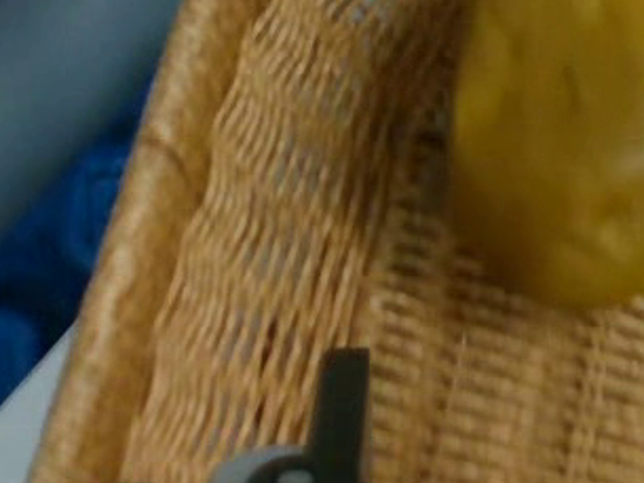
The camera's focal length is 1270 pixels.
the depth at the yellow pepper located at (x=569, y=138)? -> The depth is 10.7in.
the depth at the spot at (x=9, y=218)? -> The depth is 25.0in.
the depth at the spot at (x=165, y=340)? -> The depth is 10.9in.
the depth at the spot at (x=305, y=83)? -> The depth is 12.3in.
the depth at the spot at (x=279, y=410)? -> The depth is 11.9in.
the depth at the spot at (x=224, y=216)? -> The depth is 11.4in.
